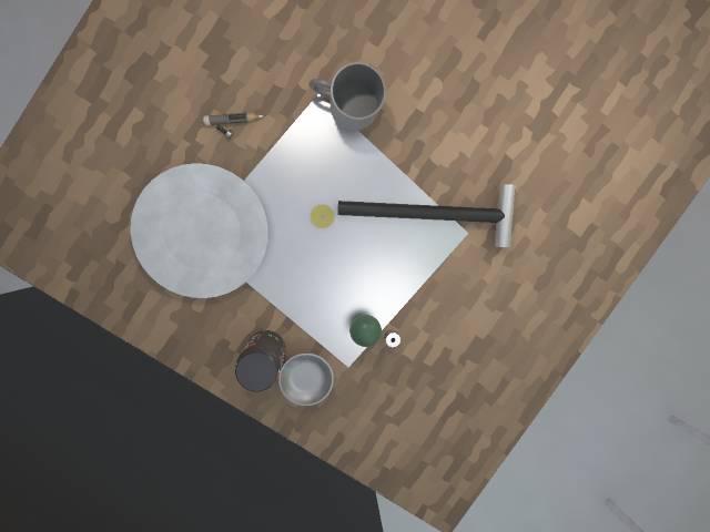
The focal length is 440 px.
Question: What depth would a depth sensor at the camera report for the gear at pixel <324, 212>?
Answer: 77.0 cm

Question: please estimate depth for the mug at pixel <353, 94>
Answer: 75.7 cm

Question: Can you tell how far the hammer at pixel <443, 213> is from the camera?
Answer: 77.0 cm

Question: Which is farther out, the point at <235, 420> or the point at <467, 90>?
Answer: the point at <235, 420>

